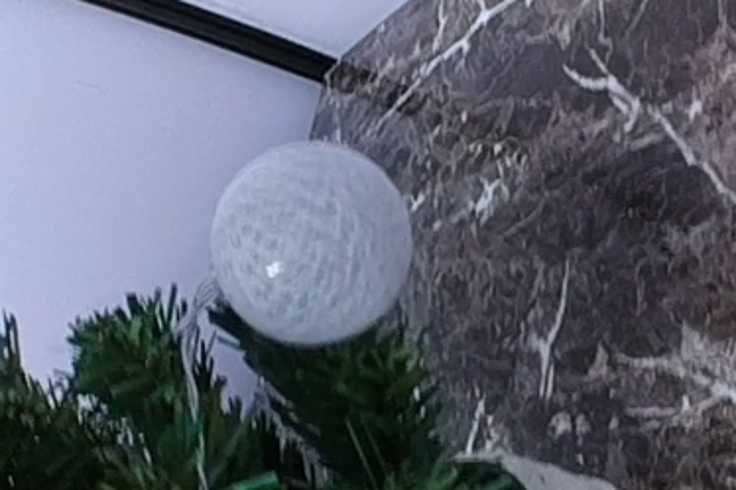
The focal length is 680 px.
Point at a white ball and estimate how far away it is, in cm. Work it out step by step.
Location: (311, 245)
Edge pixels: (311, 142), (311, 345)
Apparent size = 345 - 142 = 203 px
Actual size ≈ 4.9 cm
Distance = focal length × actual size / apparent size = 680 × 4.9 / 203 = 16.4 cm
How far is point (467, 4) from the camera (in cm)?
51.1
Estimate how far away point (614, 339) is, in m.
0.300
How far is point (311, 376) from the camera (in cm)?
16.2
